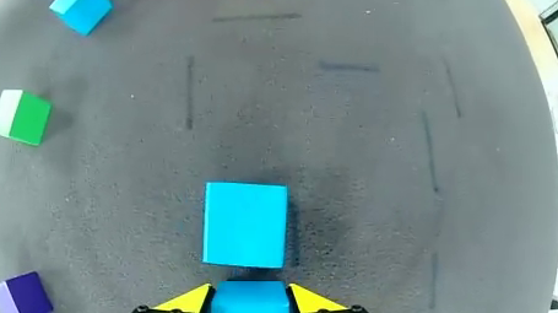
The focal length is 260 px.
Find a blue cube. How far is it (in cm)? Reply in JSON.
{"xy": [244, 214], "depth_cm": 8.9}
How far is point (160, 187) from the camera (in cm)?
12.1
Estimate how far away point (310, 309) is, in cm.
8.0
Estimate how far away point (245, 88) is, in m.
0.122
